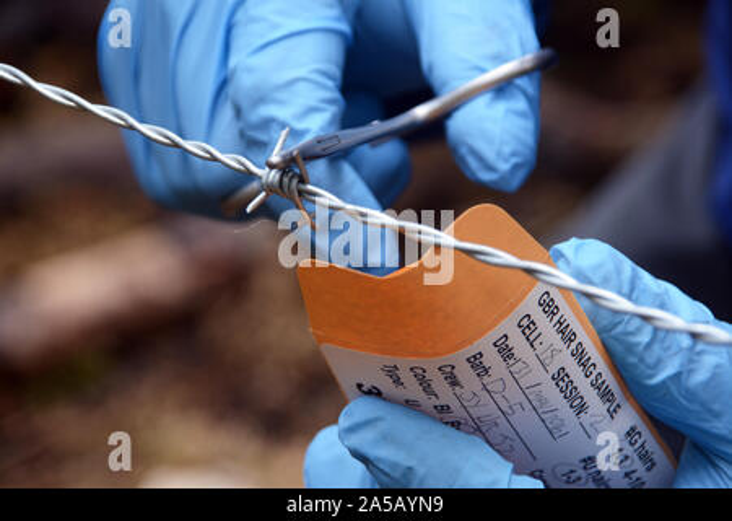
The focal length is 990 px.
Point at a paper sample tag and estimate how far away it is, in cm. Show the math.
Position in the image: (490, 362)
Edges: (305, 264), (672, 459)
Span in pixels = √((672 − 305)² + (459 − 264)²) = 416 px
Physical span ≈ 8.2 cm
Distance = focal length × physical span ÷ span in pixels = 990 × 8.2 ÷ 416 = 19.5 cm
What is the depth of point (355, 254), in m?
0.212
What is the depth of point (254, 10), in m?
0.227
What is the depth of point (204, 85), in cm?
23.1
